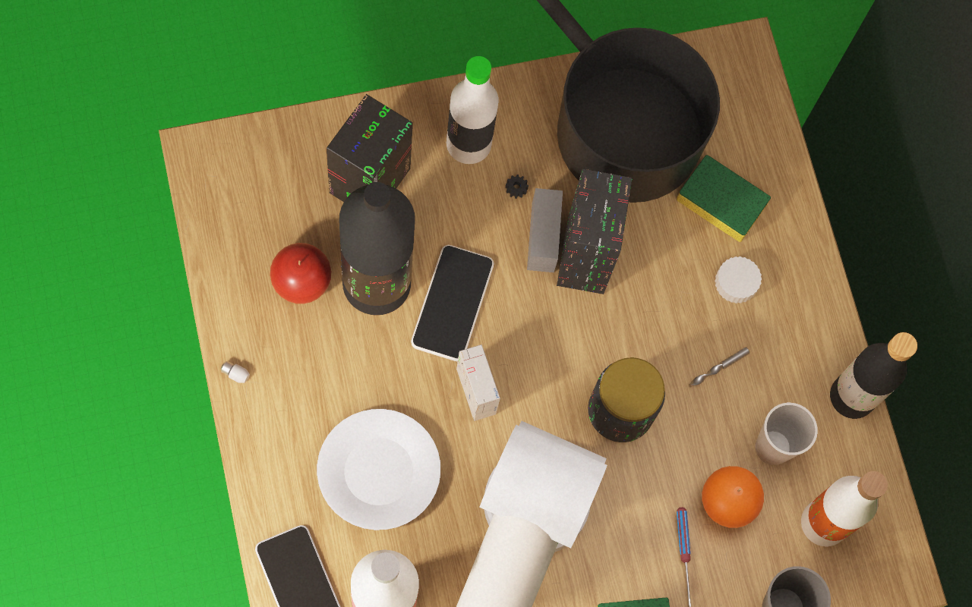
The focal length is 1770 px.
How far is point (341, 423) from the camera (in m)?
2.196
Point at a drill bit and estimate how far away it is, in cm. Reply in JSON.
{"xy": [721, 366], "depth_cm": 225.9}
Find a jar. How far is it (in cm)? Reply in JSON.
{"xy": [626, 400], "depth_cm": 213.2}
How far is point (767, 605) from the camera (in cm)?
210.8
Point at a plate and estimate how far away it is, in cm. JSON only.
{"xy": [378, 469], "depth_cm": 219.6}
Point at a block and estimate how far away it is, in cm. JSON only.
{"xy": [544, 230], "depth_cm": 225.2}
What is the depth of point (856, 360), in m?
2.145
